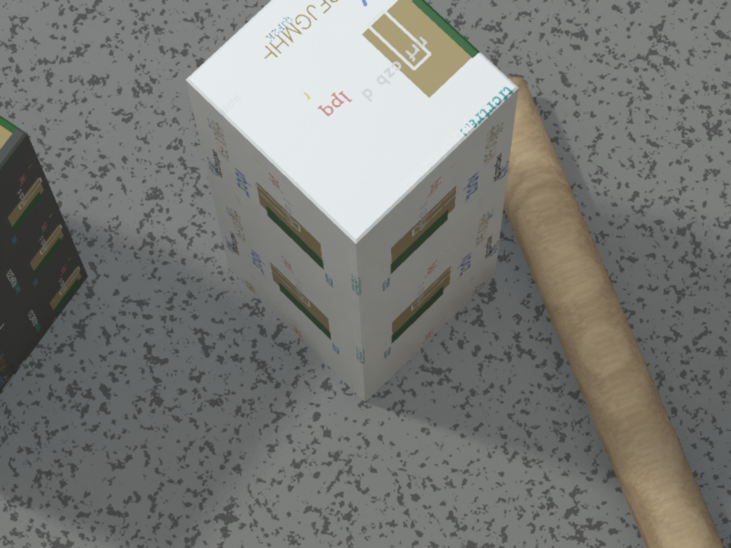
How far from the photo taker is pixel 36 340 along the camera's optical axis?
95.0 cm

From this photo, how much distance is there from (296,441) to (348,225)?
0.21 metres

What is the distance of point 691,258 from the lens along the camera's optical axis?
3.154 feet

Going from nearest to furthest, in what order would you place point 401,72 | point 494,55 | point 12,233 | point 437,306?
point 401,72 < point 12,233 < point 437,306 < point 494,55

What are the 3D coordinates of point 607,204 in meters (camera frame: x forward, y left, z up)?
(0.967, -0.087, 0.025)

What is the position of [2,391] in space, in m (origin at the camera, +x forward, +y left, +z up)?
(0.950, 0.129, -0.042)

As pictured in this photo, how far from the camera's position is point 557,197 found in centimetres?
94.2

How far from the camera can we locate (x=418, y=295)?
0.88 meters

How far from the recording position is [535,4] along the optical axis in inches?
38.90

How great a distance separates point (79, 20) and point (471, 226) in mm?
205

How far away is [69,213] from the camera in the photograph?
0.97 m

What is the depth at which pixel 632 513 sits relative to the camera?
3.028 ft

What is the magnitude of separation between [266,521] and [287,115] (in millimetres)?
220

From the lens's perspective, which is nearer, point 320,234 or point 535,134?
point 320,234

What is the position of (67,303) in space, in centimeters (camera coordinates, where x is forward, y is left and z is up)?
(95.8, 10.7, -1.1)

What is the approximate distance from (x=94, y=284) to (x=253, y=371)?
0.216 feet

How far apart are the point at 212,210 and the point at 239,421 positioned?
0.08 metres

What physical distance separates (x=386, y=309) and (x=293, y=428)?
10.7 centimetres

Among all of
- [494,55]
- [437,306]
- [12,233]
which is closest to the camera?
[12,233]

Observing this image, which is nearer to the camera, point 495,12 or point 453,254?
point 453,254

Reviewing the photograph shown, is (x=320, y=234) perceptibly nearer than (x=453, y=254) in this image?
Yes

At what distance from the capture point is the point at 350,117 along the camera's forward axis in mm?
762

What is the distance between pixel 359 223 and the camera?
0.75 metres
